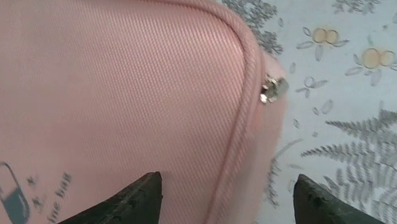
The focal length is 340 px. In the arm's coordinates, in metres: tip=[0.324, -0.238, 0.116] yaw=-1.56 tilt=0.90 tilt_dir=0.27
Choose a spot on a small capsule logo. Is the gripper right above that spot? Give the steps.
Small capsule logo: at (11, 193)
Where the gripper would land: (230, 180)
Offset right in the picture ~ -0.132 m
Offset up in the picture ~ -0.013 m
Picture right, in the arm's axes = (cos(yaw), sin(yaw)) = (cos(-1.56), sin(-1.56)) = (0.011, -1.000)
Picture up, in the arm's axes = (-sin(yaw), cos(yaw)) = (1.000, 0.011)
Move = offset right * picture right + offset up * picture up = -0.132 * (0.011, -1.000) + (-0.013) * (1.000, 0.011) = (-0.014, 0.132) m
New position = tip + move = (0.324, -0.238) + (-0.014, 0.132) = (0.310, -0.106) m
Distance to move = sqrt((-0.014)**2 + 0.132**2) = 0.133 m
Lined up (within 0.02 m)? 0.133 >= 0.02, so no
